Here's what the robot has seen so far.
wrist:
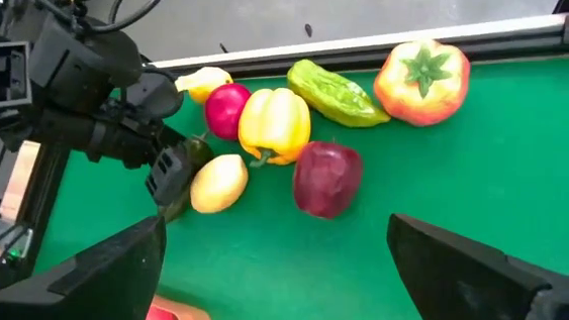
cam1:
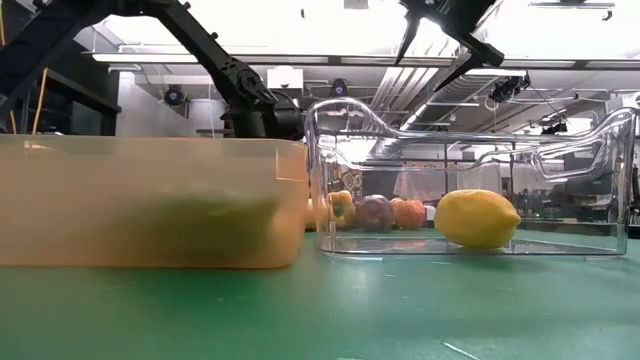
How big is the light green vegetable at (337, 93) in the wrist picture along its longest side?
126 millimeters
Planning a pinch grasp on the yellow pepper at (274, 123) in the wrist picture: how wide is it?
79 millimeters
